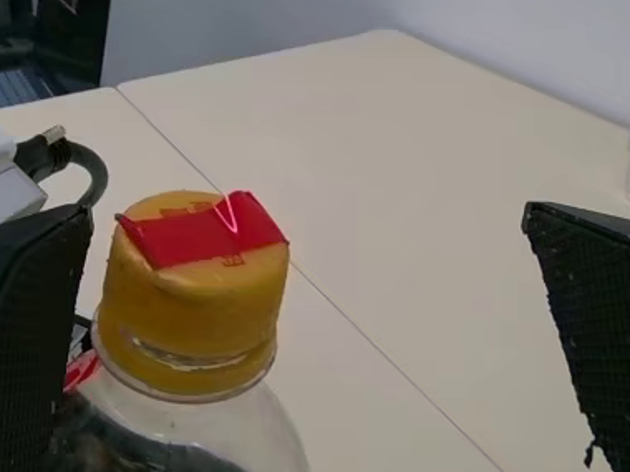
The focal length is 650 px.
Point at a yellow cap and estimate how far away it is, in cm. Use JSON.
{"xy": [188, 328], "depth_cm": 9.0}
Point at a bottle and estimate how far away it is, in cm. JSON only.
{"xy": [176, 452], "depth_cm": 10.3}
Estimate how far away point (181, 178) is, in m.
0.522
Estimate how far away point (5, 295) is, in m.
0.069
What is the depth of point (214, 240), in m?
0.095
